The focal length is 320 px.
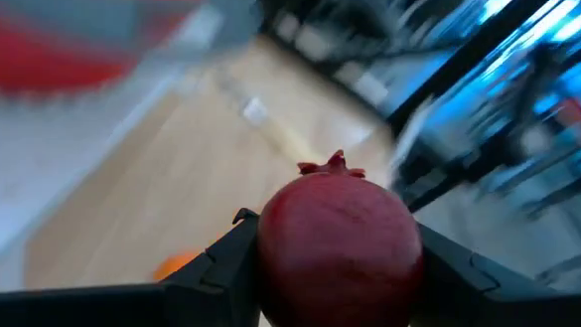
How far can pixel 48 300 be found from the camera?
0.118 ft

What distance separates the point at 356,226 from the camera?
76 mm

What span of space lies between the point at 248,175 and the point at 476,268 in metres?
0.34

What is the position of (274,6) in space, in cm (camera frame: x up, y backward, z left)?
(30.1, -61.9, 3.0)

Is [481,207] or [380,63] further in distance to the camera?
[481,207]

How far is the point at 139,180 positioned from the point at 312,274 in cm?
27.5

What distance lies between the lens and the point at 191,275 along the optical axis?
64mm

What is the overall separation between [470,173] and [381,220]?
2.712 feet

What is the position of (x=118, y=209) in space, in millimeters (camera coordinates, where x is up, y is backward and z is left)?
(-39, -277, 147)

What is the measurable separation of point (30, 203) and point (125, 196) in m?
0.17

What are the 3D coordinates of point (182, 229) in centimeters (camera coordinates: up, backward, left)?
(-6.1, -29.9, 10.0)

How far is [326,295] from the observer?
0.231ft

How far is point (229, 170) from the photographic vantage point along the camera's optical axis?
1.231 feet

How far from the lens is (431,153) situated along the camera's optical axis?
0.75 m

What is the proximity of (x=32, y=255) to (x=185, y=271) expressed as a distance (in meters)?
0.23

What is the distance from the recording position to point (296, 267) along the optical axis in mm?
73

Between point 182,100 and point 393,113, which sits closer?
point 182,100

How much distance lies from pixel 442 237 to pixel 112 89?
16.9cm

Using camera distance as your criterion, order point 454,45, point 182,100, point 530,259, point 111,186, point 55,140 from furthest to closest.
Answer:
1. point 530,259
2. point 454,45
3. point 182,100
4. point 111,186
5. point 55,140

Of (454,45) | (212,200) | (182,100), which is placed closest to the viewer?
(212,200)

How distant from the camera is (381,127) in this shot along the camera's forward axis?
69.3 centimetres

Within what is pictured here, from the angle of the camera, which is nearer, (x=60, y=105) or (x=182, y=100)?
(x=60, y=105)

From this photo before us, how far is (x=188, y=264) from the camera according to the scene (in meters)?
0.07
